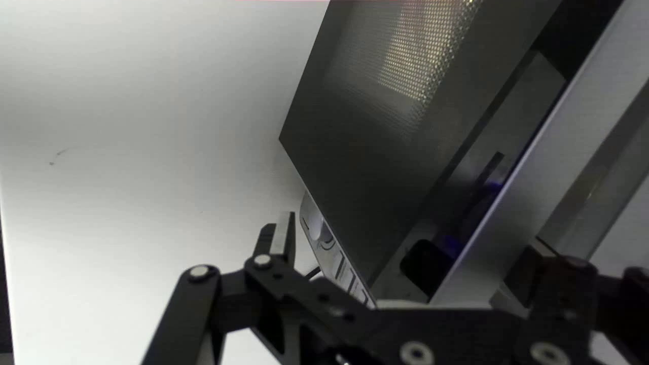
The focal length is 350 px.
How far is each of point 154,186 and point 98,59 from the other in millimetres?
118

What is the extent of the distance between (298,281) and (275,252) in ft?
0.085

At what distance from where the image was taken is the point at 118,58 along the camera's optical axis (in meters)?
0.279

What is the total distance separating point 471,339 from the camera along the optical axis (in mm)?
77

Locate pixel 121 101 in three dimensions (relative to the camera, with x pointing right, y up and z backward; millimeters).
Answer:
(-167, 68, -293)

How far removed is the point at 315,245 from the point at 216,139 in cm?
13.7

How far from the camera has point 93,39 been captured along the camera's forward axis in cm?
26.9

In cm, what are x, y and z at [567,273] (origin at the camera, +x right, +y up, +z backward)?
(7.4, -2.7, -10.3)

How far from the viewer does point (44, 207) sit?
31.4cm

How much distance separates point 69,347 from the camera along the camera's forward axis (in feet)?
1.265

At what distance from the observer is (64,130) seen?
0.291 meters

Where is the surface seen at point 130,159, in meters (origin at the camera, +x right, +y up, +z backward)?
(-0.172, 0.020, -0.316)

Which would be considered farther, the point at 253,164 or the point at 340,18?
the point at 253,164

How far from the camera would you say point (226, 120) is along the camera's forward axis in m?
0.325

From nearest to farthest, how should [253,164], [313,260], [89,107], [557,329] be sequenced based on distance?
1. [557,329]
2. [89,107]
3. [253,164]
4. [313,260]

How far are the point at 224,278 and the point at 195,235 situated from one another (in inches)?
10.78

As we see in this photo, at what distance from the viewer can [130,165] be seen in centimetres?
31.8

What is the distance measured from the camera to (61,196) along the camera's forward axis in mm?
313

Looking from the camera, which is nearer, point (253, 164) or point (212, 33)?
point (212, 33)

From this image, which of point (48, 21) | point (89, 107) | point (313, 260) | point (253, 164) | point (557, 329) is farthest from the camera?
point (313, 260)

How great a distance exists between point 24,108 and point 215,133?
146 millimetres

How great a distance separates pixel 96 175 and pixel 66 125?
1.89 inches

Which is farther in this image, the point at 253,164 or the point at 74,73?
the point at 253,164
